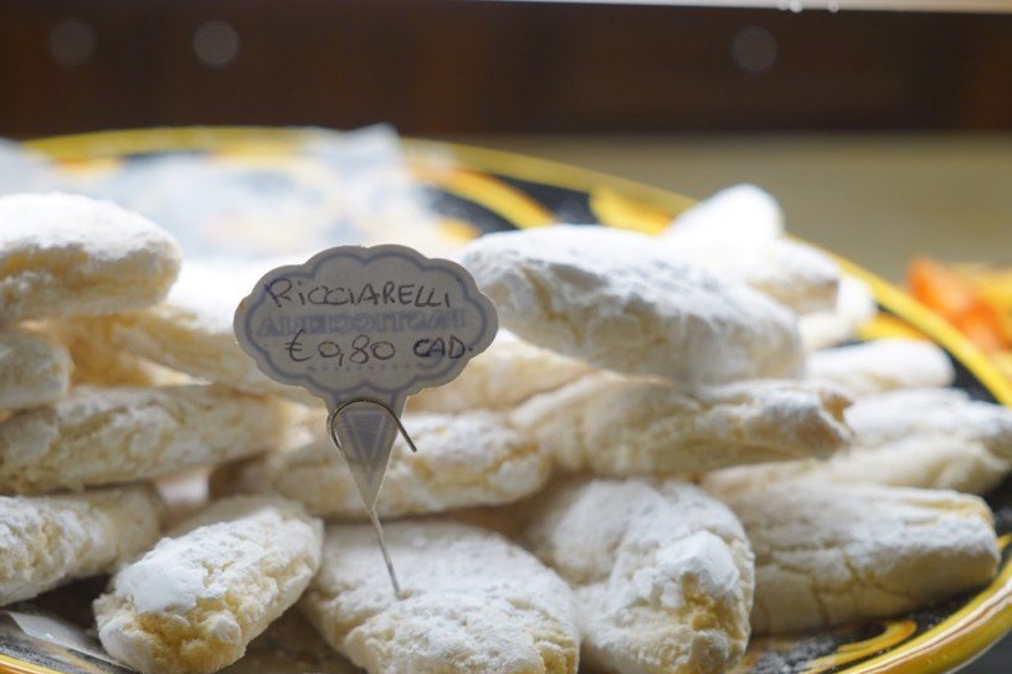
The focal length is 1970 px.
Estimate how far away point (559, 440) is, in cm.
49.5
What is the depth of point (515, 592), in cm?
45.6
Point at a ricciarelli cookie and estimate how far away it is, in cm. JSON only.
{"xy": [683, 423], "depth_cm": 47.7}
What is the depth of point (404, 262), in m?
0.43
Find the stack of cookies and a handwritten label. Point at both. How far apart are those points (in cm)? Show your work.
Stack of cookies: pixel (506, 498), depth ≈ 48.5 cm
Handwritten label: pixel (365, 341), depth ≈ 43.3 cm
Difference in the image plane ≈ 5.0 cm
Depth difference = 48.5 − 43.3 = 5.2 cm
Distance = √(difference in the image plane² + depth difference²) = √(5.0² + 5.2²) = 7.2 cm
